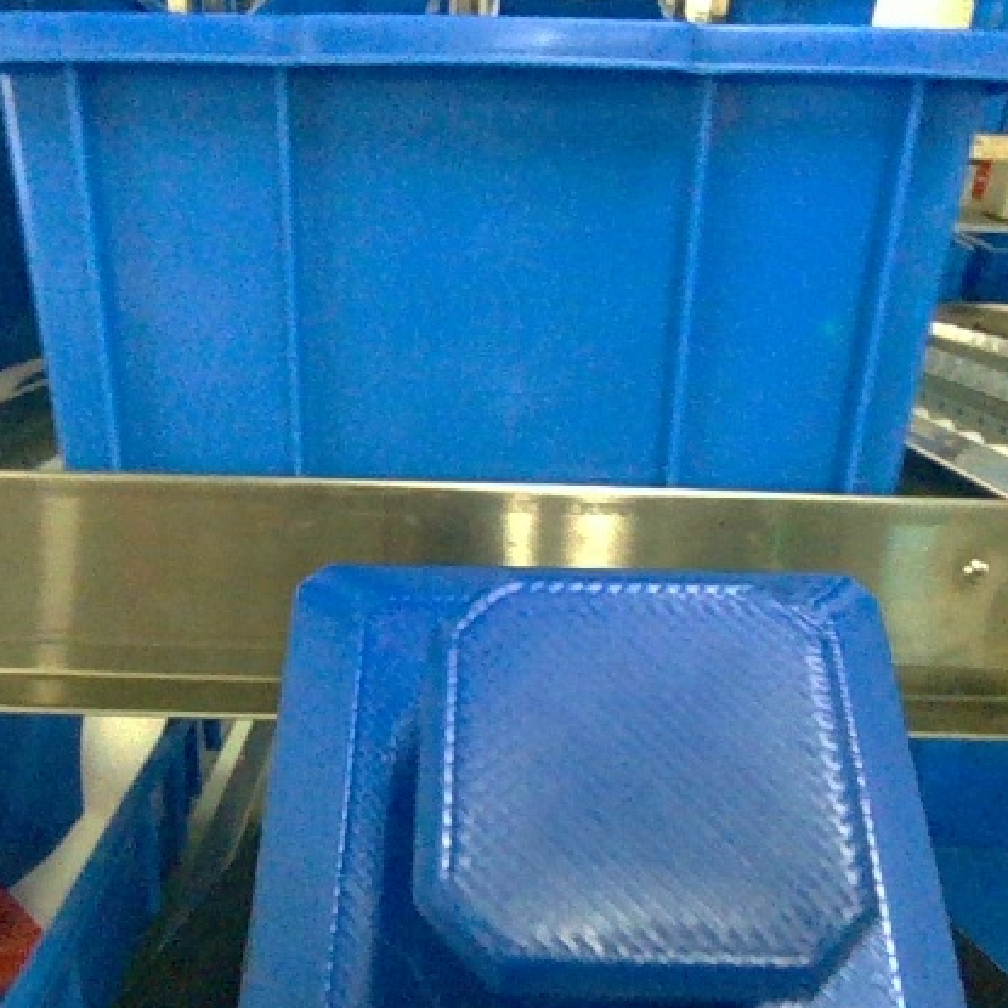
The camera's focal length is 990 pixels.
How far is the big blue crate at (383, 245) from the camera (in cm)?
33.1
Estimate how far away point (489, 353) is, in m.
0.338
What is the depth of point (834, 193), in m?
0.320
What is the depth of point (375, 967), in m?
0.061
